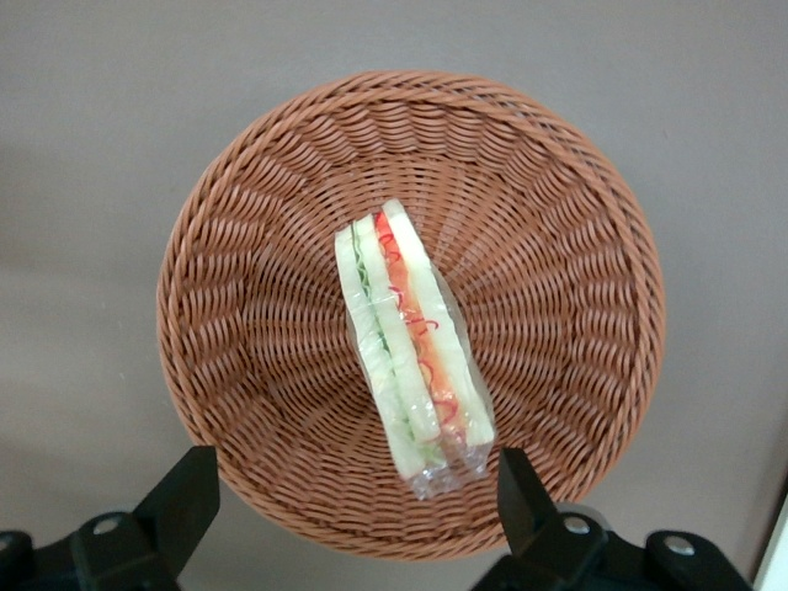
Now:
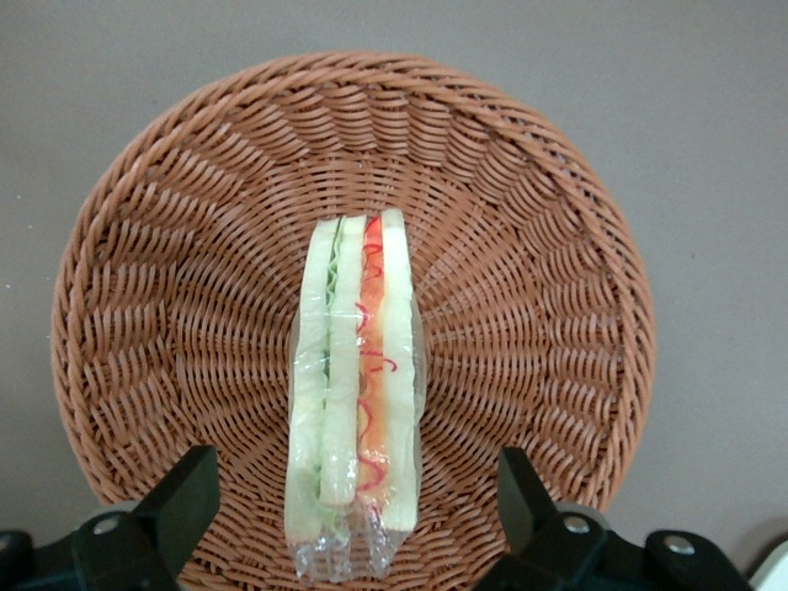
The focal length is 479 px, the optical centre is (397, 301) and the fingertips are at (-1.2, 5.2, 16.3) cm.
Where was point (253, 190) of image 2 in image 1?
[295, 204]
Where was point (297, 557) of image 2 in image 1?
[414, 486]
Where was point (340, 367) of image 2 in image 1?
[394, 340]
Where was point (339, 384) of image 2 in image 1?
[398, 353]
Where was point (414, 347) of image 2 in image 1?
[446, 304]
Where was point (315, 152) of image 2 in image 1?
[337, 164]
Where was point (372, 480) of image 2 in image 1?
[449, 414]
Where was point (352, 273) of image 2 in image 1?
[378, 265]
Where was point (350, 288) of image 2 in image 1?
[380, 277]
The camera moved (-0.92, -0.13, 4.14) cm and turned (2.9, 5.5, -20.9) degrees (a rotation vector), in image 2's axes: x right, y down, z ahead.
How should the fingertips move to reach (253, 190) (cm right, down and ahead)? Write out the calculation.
Match in image 1: (295, 204)
Lens distortion: too large to triangulate
Estimated depth: about 26.1 cm
Right of the camera = (x - centre x) * depth / focal length = (253 - 397) * 26.1 / 479 = -7.8 cm
Down from the camera = (y - centre y) * depth / focal length = (190 - 301) * 26.1 / 479 = -6.0 cm
Offset = (right, down, depth) - fingertips = (-7.8, -6.0, 26.1) - (-1.2, 5.2, 16.3) = (-6.6, -11.2, 9.8) cm
Between the fingers? no
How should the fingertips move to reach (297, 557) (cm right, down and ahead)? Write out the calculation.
Match in image 1: (414, 486)
Lens distortion: small
Without the rotation = (414, 486) rotated by (-2.9, -5.5, 20.9) degrees = (295, 501)
Parallax in y = 501 - 557 = -56 px
Pixels from centre = 501 - 301 = 200 px
Depth = (focal length * move down - pixels from centre * move ahead) / parallax = (479 * (-0.13) - 200 * 4.14) / (-56) = (-62.27 - 828) / (-56) = -890.27 / (-56) = 15.9 cm
Right of the camera = (x - centre x) * depth / focal length = (297 - 397) * 15.9 / 479 = -3.3 cm
Down from the camera = (y - centre y) * depth / focal length = (557 - 301) * 15.9 / 479 = 8.5 cm
Offset = (right, down, depth) - fingertips = (-3.3, 8.5, 15.9) - (-1.2, 5.2, 16.3) = (-2.1, 3.3, -0.4) cm
Between the fingers? no
